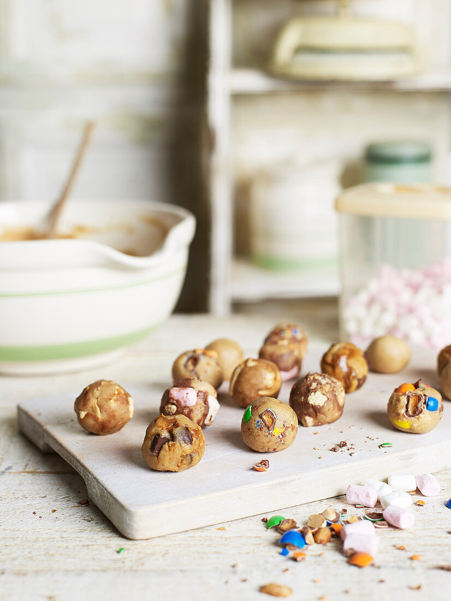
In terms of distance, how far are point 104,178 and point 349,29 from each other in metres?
0.59

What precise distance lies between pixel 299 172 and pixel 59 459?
0.71 m

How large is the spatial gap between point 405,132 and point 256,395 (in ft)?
2.89

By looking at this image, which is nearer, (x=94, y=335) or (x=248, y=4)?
(x=94, y=335)

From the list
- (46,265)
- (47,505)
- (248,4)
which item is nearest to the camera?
(47,505)

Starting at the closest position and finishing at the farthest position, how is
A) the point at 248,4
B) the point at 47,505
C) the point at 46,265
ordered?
the point at 47,505 < the point at 46,265 < the point at 248,4

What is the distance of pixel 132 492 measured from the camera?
1.73ft

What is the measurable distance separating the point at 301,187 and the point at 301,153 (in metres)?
0.12

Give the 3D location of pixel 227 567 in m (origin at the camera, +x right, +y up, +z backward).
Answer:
(0.00, -0.19, -0.49)

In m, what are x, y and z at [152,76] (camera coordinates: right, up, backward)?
(-0.14, 0.44, -1.37)

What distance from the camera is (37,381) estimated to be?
34.1 inches

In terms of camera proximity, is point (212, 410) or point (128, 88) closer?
point (212, 410)

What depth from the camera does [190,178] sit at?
4.68 ft

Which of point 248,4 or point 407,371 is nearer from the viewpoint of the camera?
point 407,371

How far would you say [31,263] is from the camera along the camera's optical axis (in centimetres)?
78

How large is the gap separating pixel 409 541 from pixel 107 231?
69 cm

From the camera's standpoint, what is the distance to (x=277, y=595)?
0.45 m

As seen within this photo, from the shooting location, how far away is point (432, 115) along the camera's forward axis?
1358 mm

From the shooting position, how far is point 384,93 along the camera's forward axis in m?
1.35

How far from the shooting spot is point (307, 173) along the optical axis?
1202 mm

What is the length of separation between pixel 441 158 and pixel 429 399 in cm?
87

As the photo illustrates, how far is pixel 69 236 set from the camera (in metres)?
1.05

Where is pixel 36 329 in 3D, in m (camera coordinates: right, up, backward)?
(-0.22, -0.03, -0.81)
